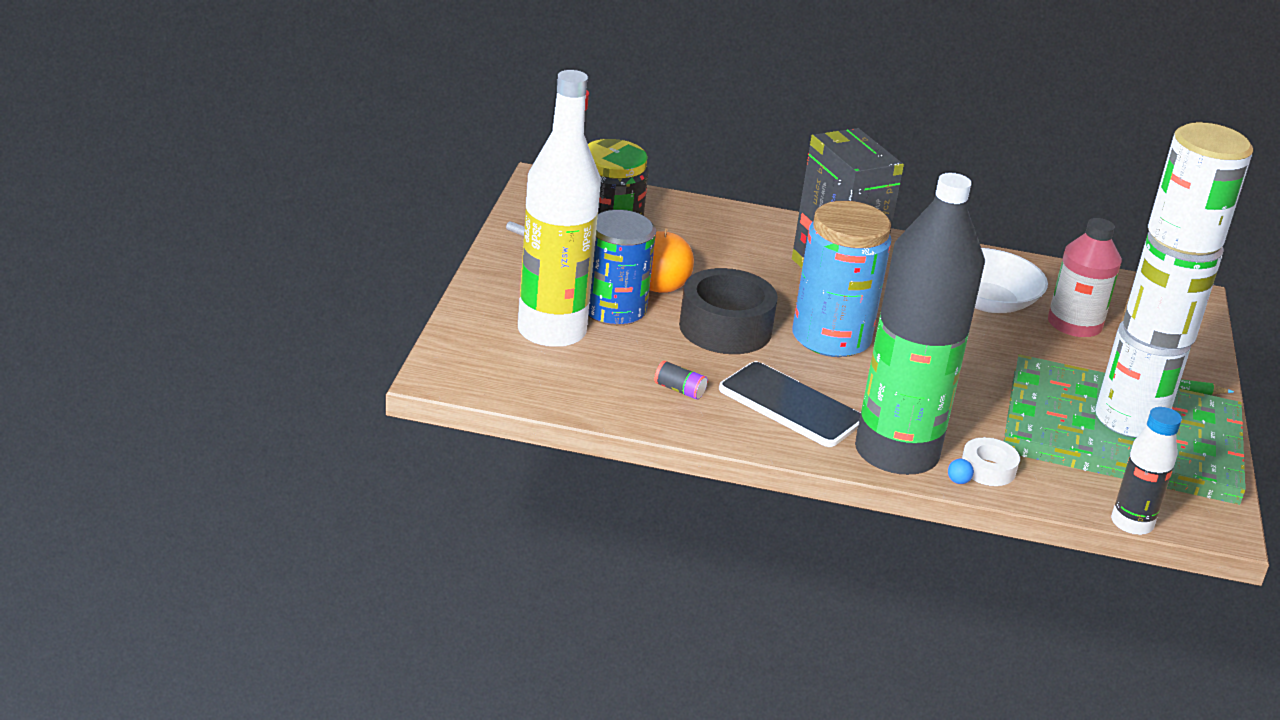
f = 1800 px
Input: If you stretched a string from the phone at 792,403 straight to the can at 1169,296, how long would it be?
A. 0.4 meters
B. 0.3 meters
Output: A.
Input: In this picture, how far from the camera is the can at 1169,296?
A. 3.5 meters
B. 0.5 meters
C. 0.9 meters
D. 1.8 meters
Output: D.
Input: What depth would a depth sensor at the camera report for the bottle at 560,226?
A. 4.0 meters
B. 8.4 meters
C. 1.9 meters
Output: C.
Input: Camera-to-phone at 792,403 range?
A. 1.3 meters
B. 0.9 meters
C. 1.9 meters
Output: C.
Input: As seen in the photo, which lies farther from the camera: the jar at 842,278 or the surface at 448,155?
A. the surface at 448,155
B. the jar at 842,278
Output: A.
